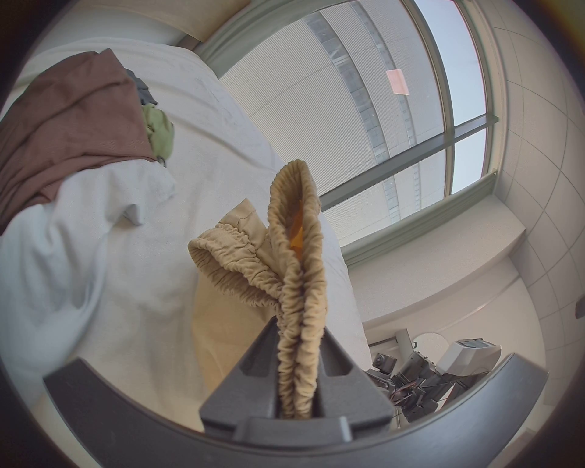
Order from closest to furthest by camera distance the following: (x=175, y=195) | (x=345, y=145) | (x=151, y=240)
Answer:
(x=151, y=240)
(x=175, y=195)
(x=345, y=145)

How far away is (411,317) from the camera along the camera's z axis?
5.810 feet

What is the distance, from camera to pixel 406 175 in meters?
1.34

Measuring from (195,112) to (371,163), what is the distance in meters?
1.46

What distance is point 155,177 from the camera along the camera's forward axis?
0.554 feet

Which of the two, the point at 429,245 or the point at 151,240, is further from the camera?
the point at 429,245

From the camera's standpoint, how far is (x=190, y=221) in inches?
9.40

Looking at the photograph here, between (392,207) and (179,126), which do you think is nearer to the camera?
(179,126)

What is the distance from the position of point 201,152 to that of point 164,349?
1.298ft

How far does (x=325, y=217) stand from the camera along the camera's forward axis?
1624 millimetres

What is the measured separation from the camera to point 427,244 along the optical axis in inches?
65.20

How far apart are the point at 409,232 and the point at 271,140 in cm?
185.3

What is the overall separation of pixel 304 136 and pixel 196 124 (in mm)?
967

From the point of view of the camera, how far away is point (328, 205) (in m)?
1.50

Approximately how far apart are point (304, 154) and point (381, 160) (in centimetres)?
76.2

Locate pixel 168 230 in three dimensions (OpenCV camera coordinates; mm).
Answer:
(-182, -6, 197)

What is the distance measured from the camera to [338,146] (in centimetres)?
119.1

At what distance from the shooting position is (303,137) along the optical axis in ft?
3.63

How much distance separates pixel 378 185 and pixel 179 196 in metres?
1.63

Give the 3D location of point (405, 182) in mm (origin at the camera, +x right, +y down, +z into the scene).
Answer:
(1207, -545, 1394)

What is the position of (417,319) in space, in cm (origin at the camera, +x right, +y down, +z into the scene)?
(181.4, 123.1, 172.0)

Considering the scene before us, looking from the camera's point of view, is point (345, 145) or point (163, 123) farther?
point (345, 145)

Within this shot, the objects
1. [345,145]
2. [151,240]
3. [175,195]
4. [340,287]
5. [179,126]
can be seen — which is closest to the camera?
[151,240]
